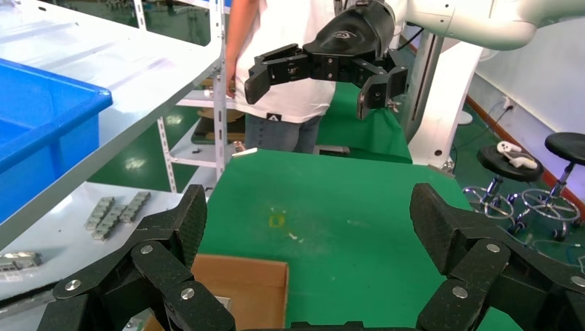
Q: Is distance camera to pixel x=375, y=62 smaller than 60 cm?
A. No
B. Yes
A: B.
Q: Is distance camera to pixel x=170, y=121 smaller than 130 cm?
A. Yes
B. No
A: B.
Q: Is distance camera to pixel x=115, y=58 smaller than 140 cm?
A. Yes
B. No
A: A.
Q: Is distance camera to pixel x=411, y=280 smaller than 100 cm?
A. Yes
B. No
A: A.
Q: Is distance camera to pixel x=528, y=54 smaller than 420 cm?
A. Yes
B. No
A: A.
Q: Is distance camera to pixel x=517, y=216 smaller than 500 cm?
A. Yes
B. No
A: A.
